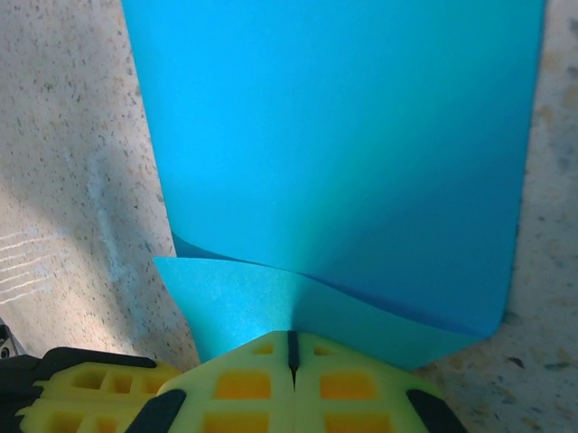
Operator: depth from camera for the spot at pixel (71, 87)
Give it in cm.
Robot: 14.3
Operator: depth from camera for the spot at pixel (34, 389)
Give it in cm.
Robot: 11.3
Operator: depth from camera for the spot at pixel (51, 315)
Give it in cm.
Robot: 29.1
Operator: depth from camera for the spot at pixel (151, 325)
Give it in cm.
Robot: 15.9
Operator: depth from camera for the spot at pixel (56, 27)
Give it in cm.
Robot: 13.7
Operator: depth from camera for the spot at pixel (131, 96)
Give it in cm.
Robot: 11.6
